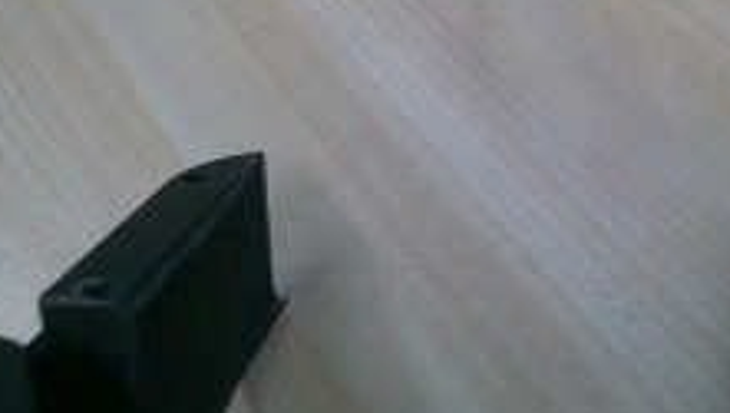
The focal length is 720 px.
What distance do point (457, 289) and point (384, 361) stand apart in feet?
0.048

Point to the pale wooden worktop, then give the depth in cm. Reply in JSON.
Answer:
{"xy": [460, 127], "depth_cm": 11.8}

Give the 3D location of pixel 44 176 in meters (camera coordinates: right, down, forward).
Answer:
(-0.051, -0.005, 0.124)

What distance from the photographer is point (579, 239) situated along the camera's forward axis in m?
0.108

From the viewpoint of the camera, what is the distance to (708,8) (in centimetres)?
12.2

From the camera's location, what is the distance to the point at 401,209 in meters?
0.113

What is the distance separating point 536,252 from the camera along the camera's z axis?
108 mm

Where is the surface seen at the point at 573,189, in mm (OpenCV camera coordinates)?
(33, -3, 111)

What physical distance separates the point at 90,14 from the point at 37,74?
0.57 inches

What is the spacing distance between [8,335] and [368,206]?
5.5 cm

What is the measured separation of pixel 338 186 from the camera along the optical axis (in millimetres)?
117

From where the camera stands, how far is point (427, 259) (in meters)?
0.110

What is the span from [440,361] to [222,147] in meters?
0.050

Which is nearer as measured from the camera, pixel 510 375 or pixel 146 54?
pixel 510 375

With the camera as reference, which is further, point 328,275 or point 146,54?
point 146,54

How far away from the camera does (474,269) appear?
10.8 cm

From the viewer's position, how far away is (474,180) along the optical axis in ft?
0.374
